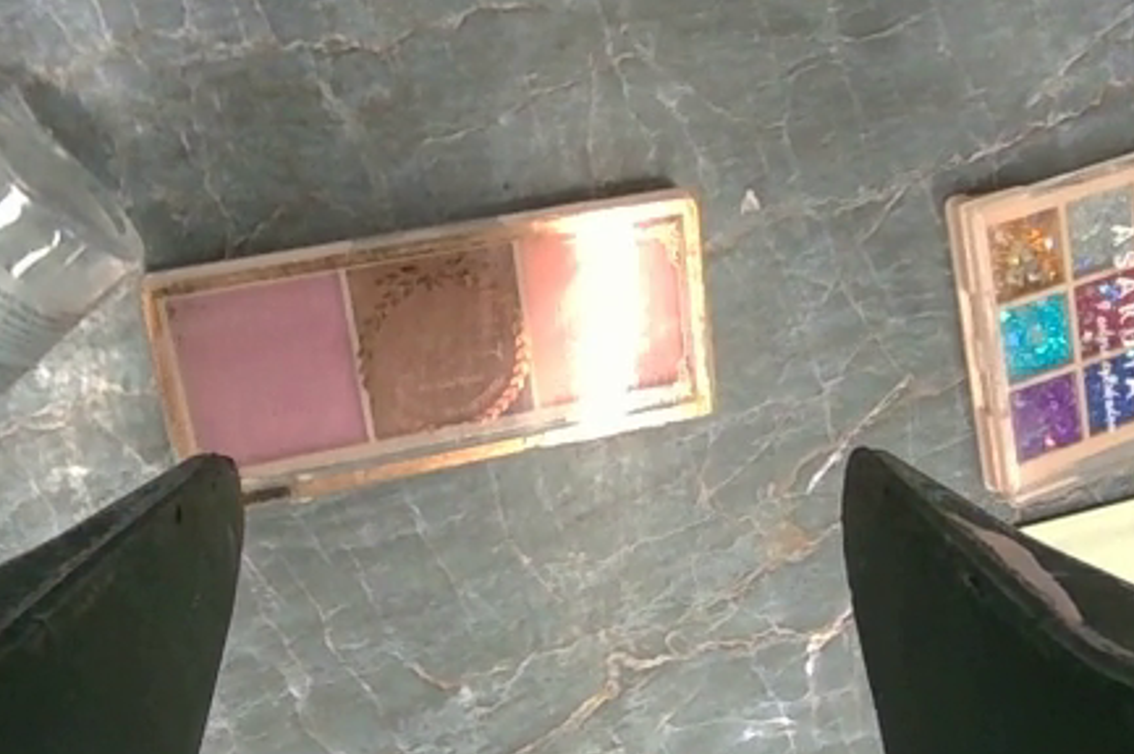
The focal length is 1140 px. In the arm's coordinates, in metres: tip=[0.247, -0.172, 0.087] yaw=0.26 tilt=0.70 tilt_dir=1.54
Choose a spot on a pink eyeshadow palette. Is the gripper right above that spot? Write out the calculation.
Pink eyeshadow palette: pixel (433, 341)
Spot straight below the gripper: (457, 358)
Gap right in the image ≈ -0.004 m
Gap up in the image ≈ 0.004 m
Image right, in the arm's axes = (cos(yaw), sin(yaw)) = (cos(0.26), sin(0.26)) = (0.966, 0.257)
Image up, in the arm's axes = (-sin(yaw), cos(yaw)) = (-0.257, 0.966)
Move = gap right · image right + gap up · image up = -0.004 · (0.966, 0.257) + 0.004 · (-0.257, 0.966) = (-0.005, 0.003) m
New position = tip + move = (0.247, -0.172) + (-0.005, 0.003) = (0.242, -0.169) m
Length of the move = √((-0.005)² + 0.003²) = 0.006 m
Lined up (within 0.02 m)? 0.006 < 0.02, so yes
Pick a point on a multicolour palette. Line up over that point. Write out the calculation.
Multicolour palette: pixel (1114, 307)
Spot straight below the gripper: (457, 358)
Gap right in the image ≈ 0.148 m
Gap up in the image ≈ 0.001 m
Image right, in the arm's axes = (cos(yaw), sin(yaw)) = (cos(0.26), sin(0.26)) = (0.966, 0.257)
Image up, in the arm's axes = (-sin(yaw), cos(yaw)) = (-0.257, 0.966)
Move = gap right · image right + gap up · image up = 0.148 · (0.966, 0.257) + 0.001 · (-0.257, 0.966) = (0.143, 0.039) m
New position = tip + move = (0.247, -0.172) + (0.143, 0.039) = (0.390, -0.133) m
Length of the move = √(0.143² + 0.039²) = 0.148 m
Lined up to begin with (within 0.02 m)? 0.148 ≥ 0.02, so no
